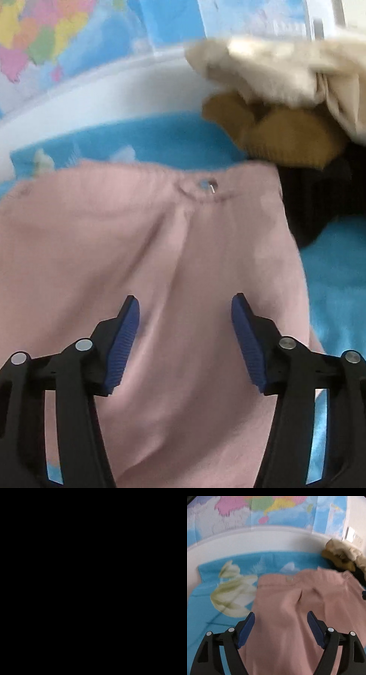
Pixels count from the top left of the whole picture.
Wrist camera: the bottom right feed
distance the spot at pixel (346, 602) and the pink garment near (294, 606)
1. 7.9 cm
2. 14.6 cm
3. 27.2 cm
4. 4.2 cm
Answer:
2
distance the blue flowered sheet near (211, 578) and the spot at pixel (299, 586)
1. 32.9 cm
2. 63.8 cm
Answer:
1
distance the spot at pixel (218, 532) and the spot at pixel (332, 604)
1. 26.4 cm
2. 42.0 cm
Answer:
2
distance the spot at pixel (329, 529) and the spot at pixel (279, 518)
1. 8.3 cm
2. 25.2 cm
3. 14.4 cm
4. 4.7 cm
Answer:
2
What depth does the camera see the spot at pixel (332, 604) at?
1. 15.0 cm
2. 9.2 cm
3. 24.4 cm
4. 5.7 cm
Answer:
1
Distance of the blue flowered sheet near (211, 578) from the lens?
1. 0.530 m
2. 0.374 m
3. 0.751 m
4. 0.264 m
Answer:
4
